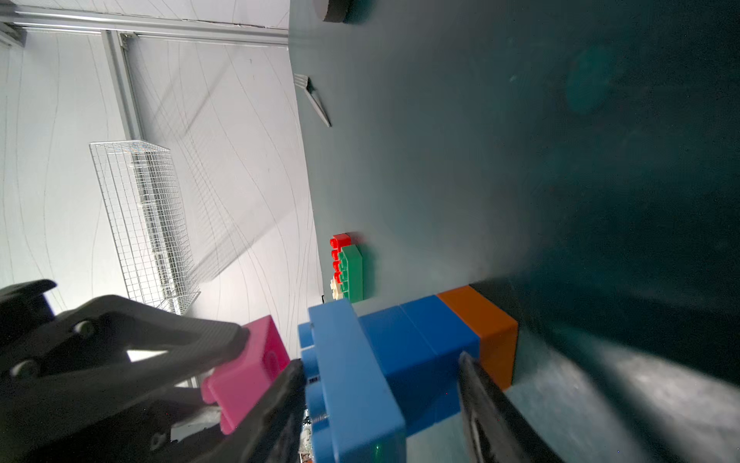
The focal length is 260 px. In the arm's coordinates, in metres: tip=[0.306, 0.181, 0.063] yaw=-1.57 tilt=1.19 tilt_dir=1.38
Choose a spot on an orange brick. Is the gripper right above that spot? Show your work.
Orange brick: pixel (492, 332)
Going straight down, the gripper lands at: (493, 337)
Offset right in the picture ≈ 0.010 m
Offset up in the picture ≈ 0.013 m
Picture right, in the arm's axes = (cos(yaw), sin(yaw)) = (cos(-1.57), sin(-1.57)) = (0.001, -1.000)
Picture up, in the arm's axes = (-sin(yaw), cos(yaw)) = (1.000, 0.001)
Move = offset right × picture right + offset up × picture up = 0.010 × (0.001, -1.000) + 0.013 × (1.000, 0.001) = (0.013, -0.010) m
New position = tip + move = (0.306, 0.181) + (0.013, -0.010) = (0.319, 0.171) m
Distance to move = √(0.013² + (-0.010)²) = 0.016 m
Lined up (within 0.02 m)? 0.016 < 0.02, so yes
